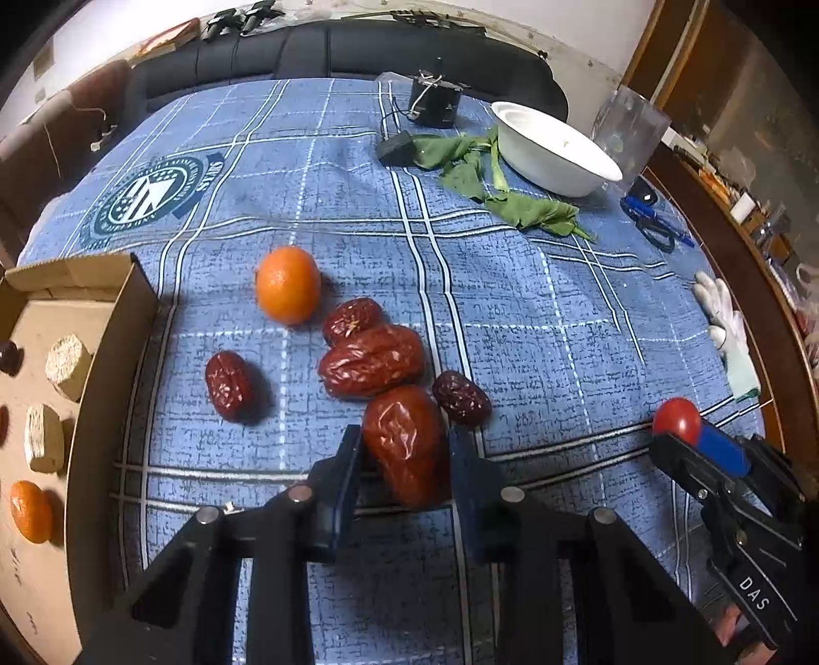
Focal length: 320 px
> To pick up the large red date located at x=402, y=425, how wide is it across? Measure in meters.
Around 0.025 m across.
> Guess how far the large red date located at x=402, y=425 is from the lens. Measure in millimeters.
The depth is 103 mm.
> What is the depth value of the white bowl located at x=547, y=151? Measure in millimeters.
198 mm.
